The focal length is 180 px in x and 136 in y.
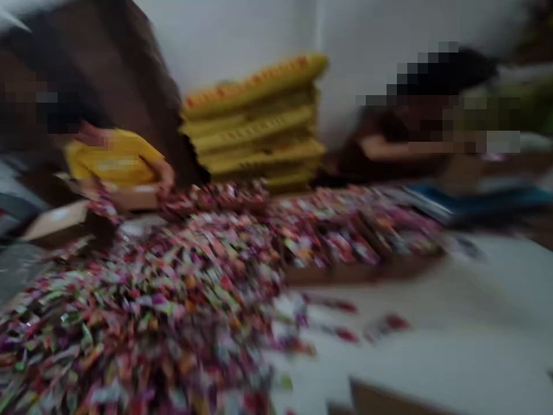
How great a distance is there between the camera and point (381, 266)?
62.5 cm

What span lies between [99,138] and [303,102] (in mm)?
1264

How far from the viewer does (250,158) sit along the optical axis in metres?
1.452

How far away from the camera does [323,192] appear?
3.584 feet

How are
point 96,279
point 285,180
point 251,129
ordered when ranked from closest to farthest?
point 96,279 → point 251,129 → point 285,180

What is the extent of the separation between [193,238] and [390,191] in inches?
37.61

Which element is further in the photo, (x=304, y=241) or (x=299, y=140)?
(x=299, y=140)

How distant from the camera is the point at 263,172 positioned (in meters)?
1.649

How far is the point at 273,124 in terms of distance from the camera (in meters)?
1.293

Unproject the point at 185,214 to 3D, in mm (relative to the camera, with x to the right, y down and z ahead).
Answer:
(-450, 44, 822)

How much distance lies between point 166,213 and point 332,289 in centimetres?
76.1

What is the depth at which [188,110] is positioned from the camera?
1.079 m

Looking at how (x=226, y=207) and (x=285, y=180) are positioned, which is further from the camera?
(x=285, y=180)

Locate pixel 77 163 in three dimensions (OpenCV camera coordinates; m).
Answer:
(-0.989, -0.304, 0.637)

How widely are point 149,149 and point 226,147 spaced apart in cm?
60.9

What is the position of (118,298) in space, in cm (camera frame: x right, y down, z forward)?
(-47.2, 37.9, 42.9)

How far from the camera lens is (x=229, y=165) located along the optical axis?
144.7 cm

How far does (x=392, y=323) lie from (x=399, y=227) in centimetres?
32.8

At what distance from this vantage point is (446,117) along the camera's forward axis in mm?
800

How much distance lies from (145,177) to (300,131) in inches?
46.59

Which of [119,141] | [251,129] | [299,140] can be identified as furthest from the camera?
[299,140]

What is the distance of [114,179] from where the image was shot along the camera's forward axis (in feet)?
2.469

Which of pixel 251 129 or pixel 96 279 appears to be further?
pixel 251 129
